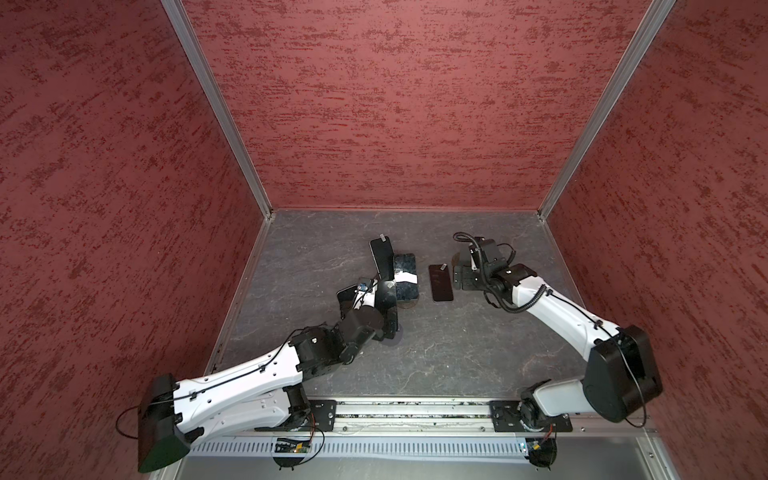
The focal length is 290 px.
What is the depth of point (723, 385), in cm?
59.3
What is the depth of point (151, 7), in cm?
67.7
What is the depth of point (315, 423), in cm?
74.1
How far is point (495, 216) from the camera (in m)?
1.225
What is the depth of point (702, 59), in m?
0.636
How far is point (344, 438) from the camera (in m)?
0.731
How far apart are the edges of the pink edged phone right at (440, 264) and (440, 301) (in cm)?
13.6
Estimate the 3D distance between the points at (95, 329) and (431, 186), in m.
1.020
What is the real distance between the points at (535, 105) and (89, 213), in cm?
113.8
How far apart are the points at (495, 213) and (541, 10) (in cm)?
69.1
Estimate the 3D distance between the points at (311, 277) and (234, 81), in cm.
65.7
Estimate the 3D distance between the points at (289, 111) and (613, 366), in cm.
101.6
